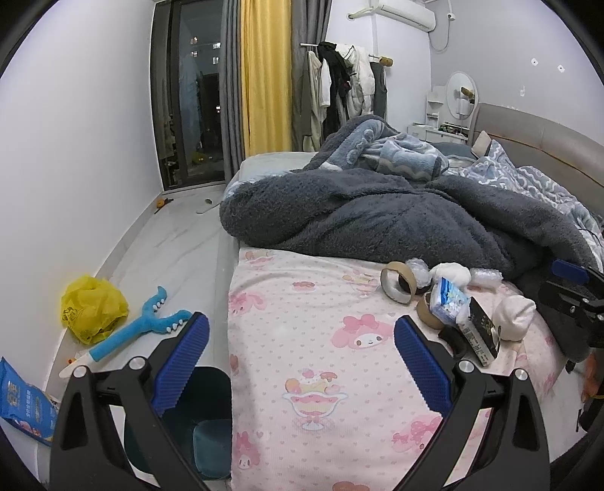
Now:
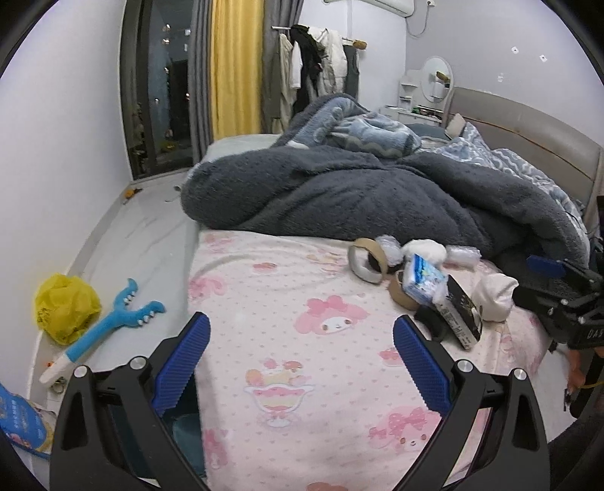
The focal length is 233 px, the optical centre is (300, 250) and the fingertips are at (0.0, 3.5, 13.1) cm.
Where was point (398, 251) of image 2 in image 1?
[426, 274]
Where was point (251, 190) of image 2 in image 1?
[292, 212]
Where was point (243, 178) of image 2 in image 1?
[284, 200]
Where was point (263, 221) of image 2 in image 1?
[302, 242]
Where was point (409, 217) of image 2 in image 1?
[438, 241]
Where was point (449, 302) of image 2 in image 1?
[471, 322]
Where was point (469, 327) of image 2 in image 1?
[487, 345]
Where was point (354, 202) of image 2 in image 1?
[387, 226]
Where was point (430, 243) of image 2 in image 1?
[456, 266]
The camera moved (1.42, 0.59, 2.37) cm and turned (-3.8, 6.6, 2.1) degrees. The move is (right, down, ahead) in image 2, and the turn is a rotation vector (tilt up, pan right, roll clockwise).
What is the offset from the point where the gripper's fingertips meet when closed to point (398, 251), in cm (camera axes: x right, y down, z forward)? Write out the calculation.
In image 1: (426, 274)
Lens distortion: too large to triangulate
Estimated depth ≈ 27.4 cm
Right of the camera ≈ 12.2 cm
Down from the camera ≈ 0.1 cm
Offset = (right, down, depth) - fingertips = (12.2, 0.1, 27.4) - (0.0, 3.5, 13.1) = (12.2, -3.4, 14.3) cm
Between the fingers? no
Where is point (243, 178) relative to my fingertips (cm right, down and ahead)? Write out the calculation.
In image 1: (284, 200)
Lens distortion: too large to triangulate
Estimated depth ≈ 32.0 cm
Right of the camera ≈ -8.4 cm
Down from the camera ≈ -10.6 cm
Offset = (right, down, depth) - fingertips = (-8.4, -10.6, 32.0) - (0.0, 3.5, 13.1) = (-8.4, -14.1, 18.9) cm
Between the fingers? no
